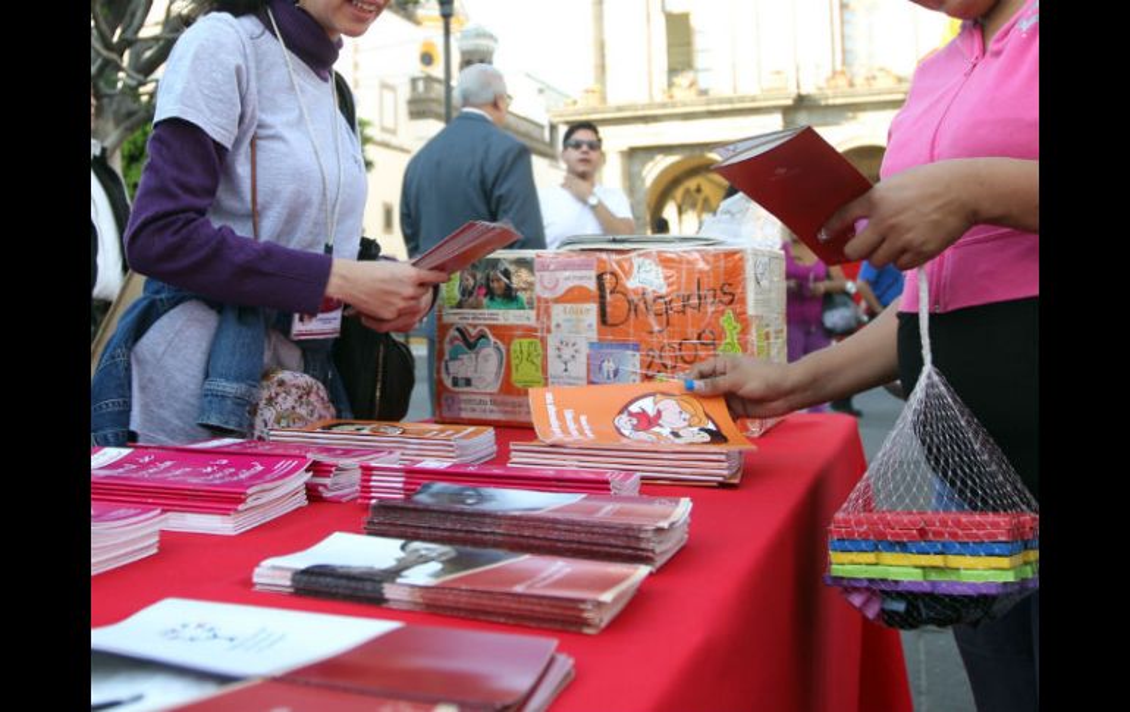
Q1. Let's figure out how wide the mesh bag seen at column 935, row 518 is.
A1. Looks like 0.22 meters.

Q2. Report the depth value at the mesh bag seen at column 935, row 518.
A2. 1.56 meters from the camera.

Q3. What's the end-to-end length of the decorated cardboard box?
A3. around 0.57 meters

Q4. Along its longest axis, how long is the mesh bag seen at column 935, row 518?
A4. I'd put the mesh bag seen at column 935, row 518 at 0.38 meters.

